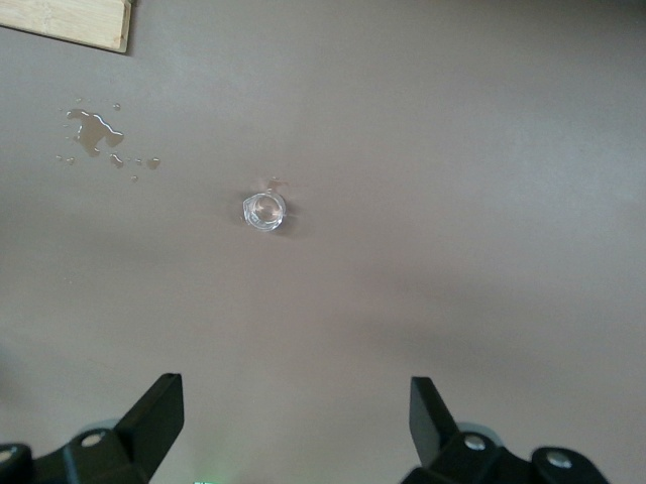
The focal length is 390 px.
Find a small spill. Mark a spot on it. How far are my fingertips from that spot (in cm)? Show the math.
Where the fingertips would meet: pixel (300, 385), depth ≈ 16.4 cm
Small spill: pixel (93, 130), depth ≈ 52.9 cm
Ahead = object depth - fingertip depth = 52.9 - 16.4 = 36.5 cm
Right of the fingertips ≈ -30.7 cm
Down from the fingertips ≈ -21.5 cm
Distance = √(ahead² + right² + down²) = √(36.5² + (-30.7)² + (-21.5)²) = 52.3 cm
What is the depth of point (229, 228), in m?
0.56
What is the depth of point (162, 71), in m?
0.51
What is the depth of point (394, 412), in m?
0.62
